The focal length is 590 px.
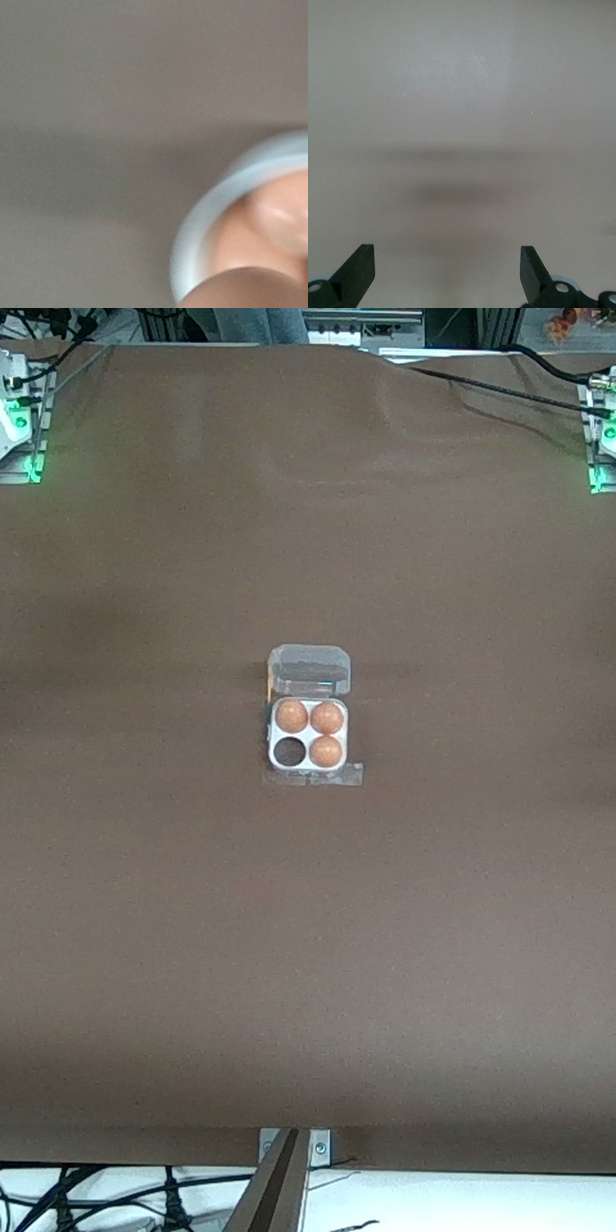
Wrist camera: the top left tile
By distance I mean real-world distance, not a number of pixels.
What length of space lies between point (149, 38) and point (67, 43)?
3.4 cm

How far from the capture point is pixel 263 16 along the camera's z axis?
0.735 ft

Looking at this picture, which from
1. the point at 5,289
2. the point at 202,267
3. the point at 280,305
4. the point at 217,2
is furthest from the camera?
the point at 5,289

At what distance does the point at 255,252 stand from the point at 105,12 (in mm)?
111

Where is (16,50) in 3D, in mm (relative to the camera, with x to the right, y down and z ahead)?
(-55, -42, 256)

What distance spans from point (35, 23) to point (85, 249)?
112mm

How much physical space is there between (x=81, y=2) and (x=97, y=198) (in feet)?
0.299

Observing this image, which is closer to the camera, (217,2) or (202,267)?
(217,2)

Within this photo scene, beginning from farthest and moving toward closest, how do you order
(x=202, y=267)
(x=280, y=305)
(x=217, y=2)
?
(x=202, y=267), (x=217, y=2), (x=280, y=305)

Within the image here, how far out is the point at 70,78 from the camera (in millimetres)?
257

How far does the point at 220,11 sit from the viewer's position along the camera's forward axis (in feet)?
0.746

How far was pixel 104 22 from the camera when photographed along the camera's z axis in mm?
241

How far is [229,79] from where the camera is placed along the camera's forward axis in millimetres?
240

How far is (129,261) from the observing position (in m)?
0.298

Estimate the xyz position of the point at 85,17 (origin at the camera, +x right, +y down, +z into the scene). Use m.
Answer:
(-0.026, -0.054, 0.242)

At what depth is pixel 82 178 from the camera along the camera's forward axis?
0.918 ft

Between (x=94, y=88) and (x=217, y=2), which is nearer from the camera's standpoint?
(x=217, y=2)

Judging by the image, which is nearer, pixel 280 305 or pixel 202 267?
pixel 280 305

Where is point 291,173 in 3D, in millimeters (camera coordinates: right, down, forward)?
(50, 7, 211)

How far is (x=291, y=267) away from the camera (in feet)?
0.760

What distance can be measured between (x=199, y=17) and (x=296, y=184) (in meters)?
0.076

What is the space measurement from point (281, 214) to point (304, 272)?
40 mm

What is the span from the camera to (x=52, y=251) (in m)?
0.305
